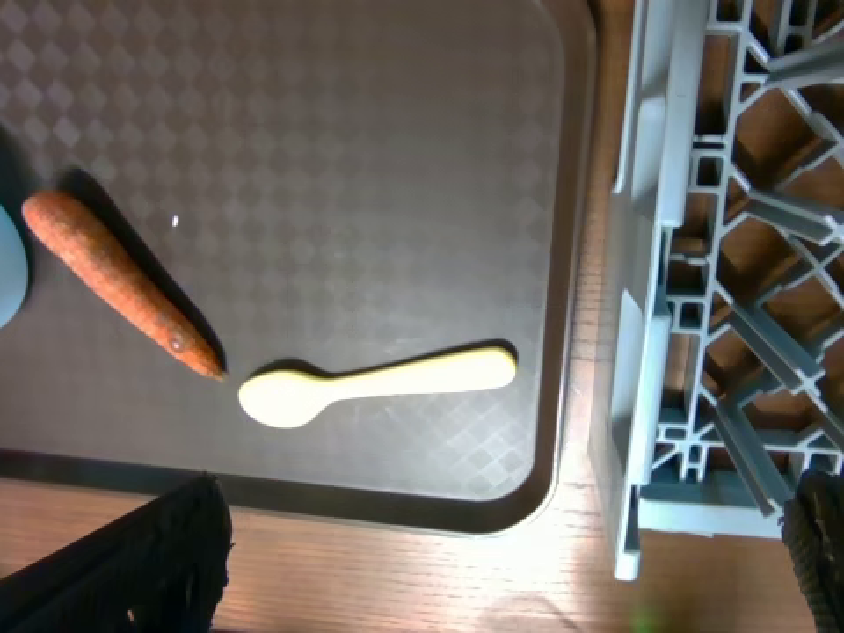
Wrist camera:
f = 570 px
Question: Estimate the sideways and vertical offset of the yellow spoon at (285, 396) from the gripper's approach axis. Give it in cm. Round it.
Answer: It's 12cm left and 10cm down in the gripper's frame.

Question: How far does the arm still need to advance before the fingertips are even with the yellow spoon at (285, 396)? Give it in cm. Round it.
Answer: About 20cm.

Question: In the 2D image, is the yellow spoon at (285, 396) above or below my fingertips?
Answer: The yellow spoon at (285, 396) appears above the fingertips in the 2D image.

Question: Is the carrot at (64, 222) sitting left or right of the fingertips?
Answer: It's left for the carrot at (64, 222).

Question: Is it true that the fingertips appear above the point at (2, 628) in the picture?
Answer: Yes.

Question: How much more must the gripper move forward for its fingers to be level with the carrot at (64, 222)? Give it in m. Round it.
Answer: Around 0.20m to go.

